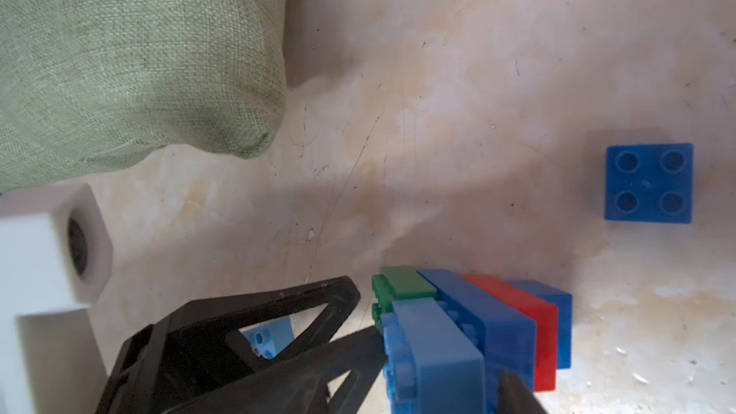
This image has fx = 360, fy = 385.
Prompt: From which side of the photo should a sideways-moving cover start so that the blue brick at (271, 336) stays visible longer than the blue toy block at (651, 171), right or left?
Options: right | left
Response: right

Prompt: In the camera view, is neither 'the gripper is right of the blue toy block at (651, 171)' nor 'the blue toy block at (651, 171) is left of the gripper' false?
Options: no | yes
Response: no

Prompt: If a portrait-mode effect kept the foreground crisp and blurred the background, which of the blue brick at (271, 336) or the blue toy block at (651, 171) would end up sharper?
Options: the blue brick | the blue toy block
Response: the blue toy block

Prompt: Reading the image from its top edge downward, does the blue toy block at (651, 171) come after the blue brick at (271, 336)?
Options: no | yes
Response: no

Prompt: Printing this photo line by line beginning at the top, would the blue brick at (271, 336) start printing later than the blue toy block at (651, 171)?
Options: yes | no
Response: yes

